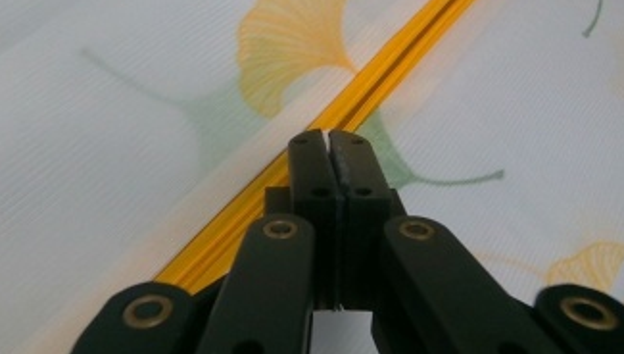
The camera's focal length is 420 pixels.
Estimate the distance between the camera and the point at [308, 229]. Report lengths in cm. Roughly 6 centimetres.
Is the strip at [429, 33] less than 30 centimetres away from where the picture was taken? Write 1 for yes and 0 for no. 1
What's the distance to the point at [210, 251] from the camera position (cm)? It's roughly 10 centimetres from the lens.
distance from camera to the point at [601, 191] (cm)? Depth: 14 centimetres.
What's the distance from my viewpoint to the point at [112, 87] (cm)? Estimated at 10 centimetres.
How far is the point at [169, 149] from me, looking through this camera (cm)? About 10 centimetres from the camera.
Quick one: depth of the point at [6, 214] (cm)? I'd estimate 9 centimetres.
